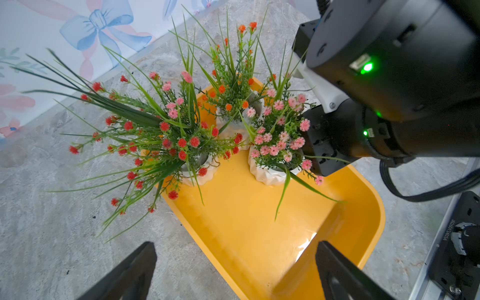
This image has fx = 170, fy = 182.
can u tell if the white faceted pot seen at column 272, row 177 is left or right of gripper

Right.

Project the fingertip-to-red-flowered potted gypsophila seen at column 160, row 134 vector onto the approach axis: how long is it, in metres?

~0.112 metres.

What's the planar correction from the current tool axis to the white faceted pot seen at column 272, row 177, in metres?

Right 0.061 metres / down 0.074 metres.

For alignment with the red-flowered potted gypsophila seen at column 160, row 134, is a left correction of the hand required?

Yep.

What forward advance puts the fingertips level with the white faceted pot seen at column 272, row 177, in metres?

~0.170 metres.

